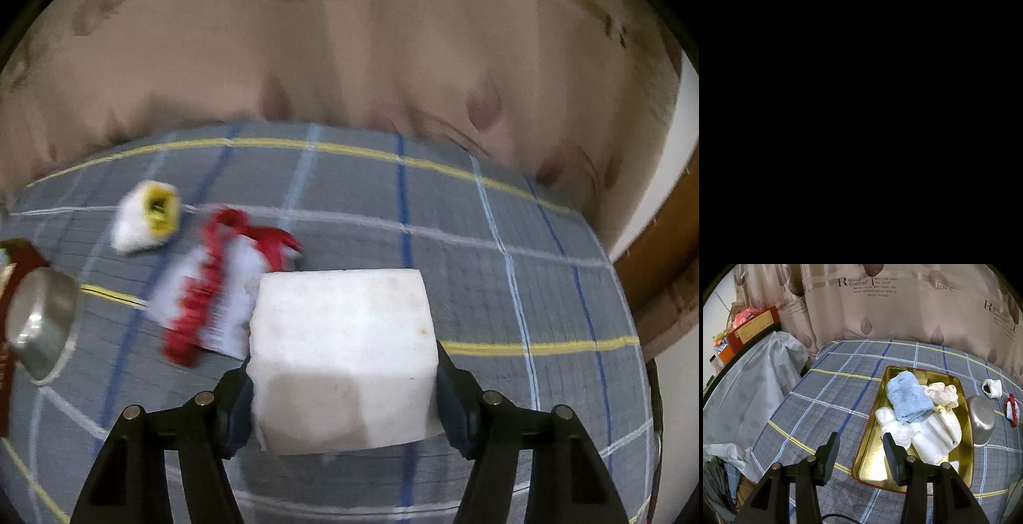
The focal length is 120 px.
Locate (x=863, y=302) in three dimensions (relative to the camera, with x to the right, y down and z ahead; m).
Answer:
(0.010, -0.380, 0.351)

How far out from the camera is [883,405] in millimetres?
242

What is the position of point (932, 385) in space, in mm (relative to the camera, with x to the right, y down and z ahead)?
(135, -32, 199)

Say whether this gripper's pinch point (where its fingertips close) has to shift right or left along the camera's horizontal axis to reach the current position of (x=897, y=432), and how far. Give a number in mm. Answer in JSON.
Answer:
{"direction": "right", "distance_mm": 55}

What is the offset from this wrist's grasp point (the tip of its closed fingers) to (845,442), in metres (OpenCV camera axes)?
(-0.027, 0.038, 0.081)

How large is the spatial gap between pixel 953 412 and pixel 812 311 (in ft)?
1.851

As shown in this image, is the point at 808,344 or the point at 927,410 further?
the point at 808,344

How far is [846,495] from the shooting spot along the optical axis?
150 mm

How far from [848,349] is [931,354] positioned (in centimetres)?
30.6

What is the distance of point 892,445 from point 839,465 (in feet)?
0.425

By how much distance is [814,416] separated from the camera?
257 mm

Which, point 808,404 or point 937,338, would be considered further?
point 937,338

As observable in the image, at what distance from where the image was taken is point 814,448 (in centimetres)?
20.9

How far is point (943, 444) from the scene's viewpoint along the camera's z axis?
144mm

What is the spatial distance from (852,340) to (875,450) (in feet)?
1.505

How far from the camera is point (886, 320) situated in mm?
386

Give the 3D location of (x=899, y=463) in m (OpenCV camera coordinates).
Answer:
(0.026, 0.042, 0.073)

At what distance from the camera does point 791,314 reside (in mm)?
355

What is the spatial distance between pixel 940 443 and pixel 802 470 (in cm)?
18.0

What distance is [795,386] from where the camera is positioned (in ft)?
1.117

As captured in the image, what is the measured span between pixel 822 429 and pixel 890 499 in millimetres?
182

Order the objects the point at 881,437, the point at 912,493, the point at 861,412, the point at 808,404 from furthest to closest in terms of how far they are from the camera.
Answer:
the point at 808,404, the point at 861,412, the point at 881,437, the point at 912,493

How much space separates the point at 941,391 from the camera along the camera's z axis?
17.5cm

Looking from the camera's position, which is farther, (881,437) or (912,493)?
(881,437)

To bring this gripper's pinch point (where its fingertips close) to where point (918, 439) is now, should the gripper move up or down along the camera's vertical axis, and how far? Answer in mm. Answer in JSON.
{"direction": "down", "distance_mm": 23}

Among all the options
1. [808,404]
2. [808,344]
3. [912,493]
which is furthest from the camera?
[808,344]

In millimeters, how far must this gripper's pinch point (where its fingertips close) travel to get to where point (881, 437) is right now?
86
